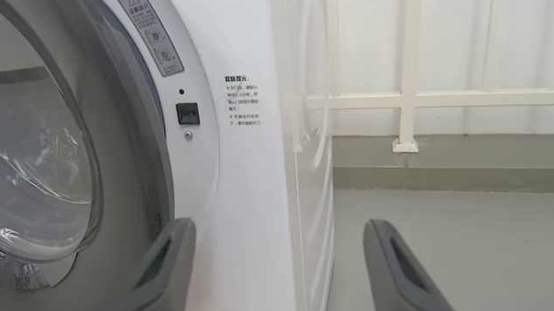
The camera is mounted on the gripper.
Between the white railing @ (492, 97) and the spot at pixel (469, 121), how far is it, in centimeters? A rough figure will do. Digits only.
17
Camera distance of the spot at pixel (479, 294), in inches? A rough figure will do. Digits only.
34
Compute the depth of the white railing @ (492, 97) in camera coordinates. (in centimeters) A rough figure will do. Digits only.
130
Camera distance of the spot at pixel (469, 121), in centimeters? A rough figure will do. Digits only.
145
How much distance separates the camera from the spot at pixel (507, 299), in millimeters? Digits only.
835
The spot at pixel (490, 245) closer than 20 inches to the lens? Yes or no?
No
